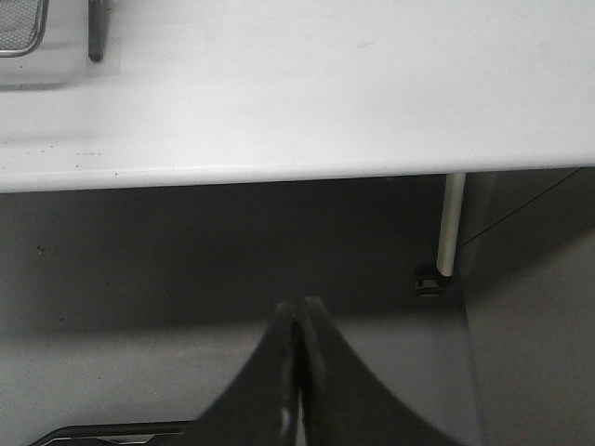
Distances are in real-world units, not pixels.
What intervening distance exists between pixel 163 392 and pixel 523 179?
2.781ft

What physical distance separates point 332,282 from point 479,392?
0.383 meters

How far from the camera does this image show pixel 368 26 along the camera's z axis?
434 mm

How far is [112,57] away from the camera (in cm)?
41.2

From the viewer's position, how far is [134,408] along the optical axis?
1.014 meters

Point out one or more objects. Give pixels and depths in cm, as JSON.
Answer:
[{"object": "white table leg", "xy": [451, 224], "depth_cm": 89.6}, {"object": "rack", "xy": [19, 28], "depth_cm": 37.1}]

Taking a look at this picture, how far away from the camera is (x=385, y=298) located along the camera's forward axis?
1.080 metres

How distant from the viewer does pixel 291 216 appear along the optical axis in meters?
1.135

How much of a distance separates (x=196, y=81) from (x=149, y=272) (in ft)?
2.572

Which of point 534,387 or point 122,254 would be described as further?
point 122,254

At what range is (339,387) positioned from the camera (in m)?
0.074

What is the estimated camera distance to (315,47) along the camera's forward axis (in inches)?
16.69

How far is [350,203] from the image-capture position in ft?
3.765

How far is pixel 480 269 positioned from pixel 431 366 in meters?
0.280

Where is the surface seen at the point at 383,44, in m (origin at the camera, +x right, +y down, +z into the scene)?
(0.083, -0.156, 0.428)

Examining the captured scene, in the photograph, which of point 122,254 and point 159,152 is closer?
point 159,152

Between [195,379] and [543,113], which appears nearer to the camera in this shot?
[543,113]

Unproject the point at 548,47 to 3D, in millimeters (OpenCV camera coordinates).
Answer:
(238, -155, 434)
